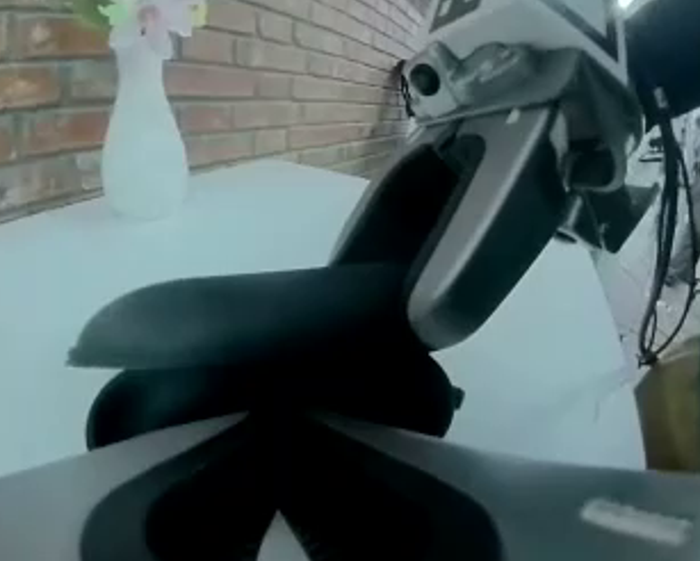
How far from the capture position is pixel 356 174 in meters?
1.15

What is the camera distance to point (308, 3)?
0.63 meters

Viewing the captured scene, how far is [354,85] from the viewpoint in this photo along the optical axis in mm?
932

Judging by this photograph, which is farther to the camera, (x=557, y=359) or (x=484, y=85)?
(x=557, y=359)

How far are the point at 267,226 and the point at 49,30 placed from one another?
0.36m

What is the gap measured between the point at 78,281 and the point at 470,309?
11.02 inches

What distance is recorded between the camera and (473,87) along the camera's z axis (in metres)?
0.14

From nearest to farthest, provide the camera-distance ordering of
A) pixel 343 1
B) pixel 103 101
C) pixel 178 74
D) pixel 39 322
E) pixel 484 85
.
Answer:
pixel 484 85 < pixel 39 322 < pixel 103 101 < pixel 178 74 < pixel 343 1

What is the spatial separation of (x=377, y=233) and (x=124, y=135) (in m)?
0.30

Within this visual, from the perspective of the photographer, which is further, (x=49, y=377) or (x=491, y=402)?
(x=491, y=402)

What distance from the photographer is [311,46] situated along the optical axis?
69.0 cm

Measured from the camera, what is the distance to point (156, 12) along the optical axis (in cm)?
19.7

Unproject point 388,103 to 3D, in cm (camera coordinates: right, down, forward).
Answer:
(16.6, -65.3, 121.2)

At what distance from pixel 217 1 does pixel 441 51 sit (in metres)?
0.51

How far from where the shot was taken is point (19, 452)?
0.11 meters

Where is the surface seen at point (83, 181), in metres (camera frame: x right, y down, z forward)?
(-0.347, -0.129, 0.354)

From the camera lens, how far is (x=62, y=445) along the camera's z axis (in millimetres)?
120
